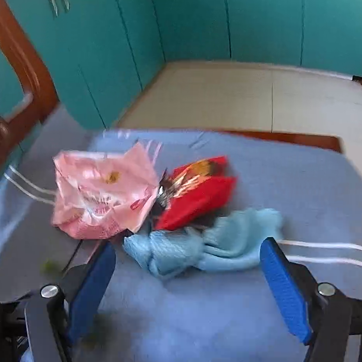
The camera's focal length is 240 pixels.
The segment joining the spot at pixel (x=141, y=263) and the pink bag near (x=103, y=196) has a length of seven centimetres.
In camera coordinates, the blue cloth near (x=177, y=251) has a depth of seventeen centimetres.
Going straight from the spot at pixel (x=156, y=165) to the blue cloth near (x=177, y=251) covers twelve centimetres.
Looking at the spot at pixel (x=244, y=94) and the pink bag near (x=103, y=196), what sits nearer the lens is the pink bag near (x=103, y=196).
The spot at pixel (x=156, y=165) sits twenty-six centimetres from the camera.
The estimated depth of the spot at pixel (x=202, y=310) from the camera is sixteen centimetres.
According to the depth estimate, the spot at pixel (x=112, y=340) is fifteen centimetres from the camera.
